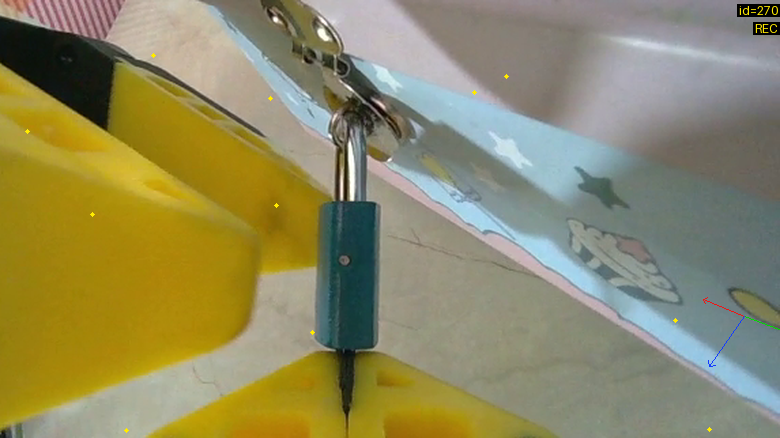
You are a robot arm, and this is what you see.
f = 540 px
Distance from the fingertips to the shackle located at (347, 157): 0.039 meters.
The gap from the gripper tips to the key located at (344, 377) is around 0.014 meters.
